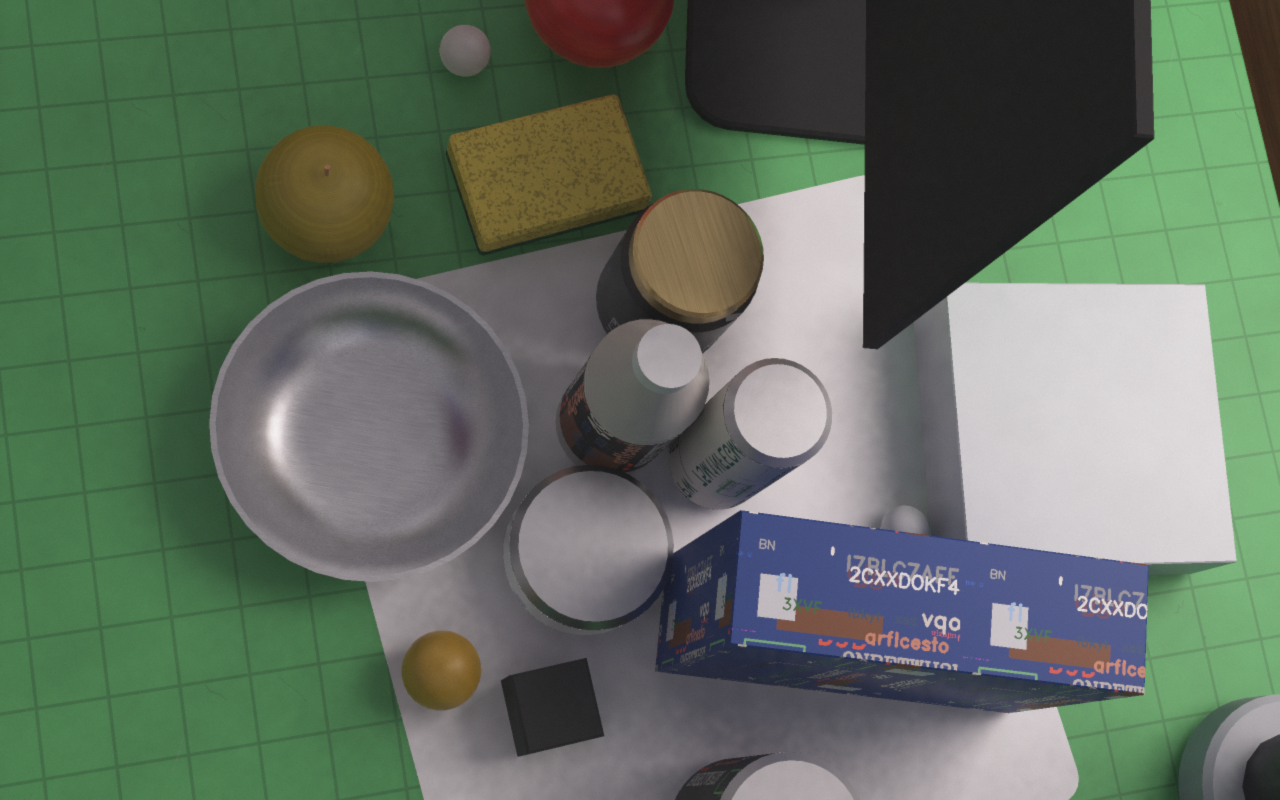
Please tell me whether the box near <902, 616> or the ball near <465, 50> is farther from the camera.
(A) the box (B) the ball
(B) the ball
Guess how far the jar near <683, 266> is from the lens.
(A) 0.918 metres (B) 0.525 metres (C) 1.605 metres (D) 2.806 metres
(A) 0.918 metres
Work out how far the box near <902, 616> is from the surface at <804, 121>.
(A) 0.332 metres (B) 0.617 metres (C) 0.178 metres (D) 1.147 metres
(A) 0.332 metres
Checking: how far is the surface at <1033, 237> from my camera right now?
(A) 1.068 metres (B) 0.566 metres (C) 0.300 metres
(A) 1.068 metres
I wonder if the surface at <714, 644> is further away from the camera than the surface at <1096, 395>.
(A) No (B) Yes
(A) No
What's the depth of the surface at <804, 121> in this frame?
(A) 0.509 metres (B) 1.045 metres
(B) 1.045 metres
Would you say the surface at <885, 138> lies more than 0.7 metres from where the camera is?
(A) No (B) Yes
(B) Yes
